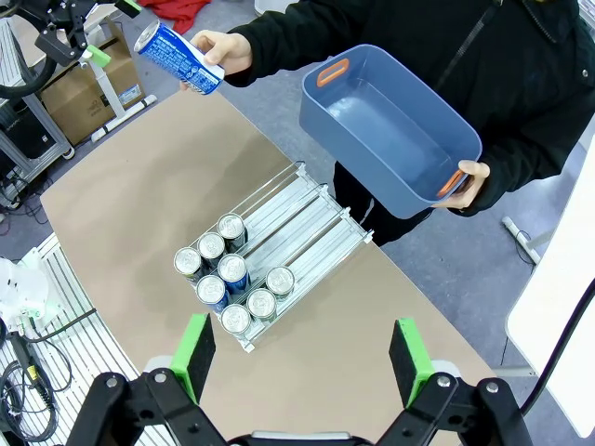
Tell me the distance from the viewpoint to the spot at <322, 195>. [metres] 0.79 m
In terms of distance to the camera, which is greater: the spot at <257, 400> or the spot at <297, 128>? the spot at <297, 128>
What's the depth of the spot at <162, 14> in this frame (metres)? 2.18 m
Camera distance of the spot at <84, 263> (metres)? 0.70 m
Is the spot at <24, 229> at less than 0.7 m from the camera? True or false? false
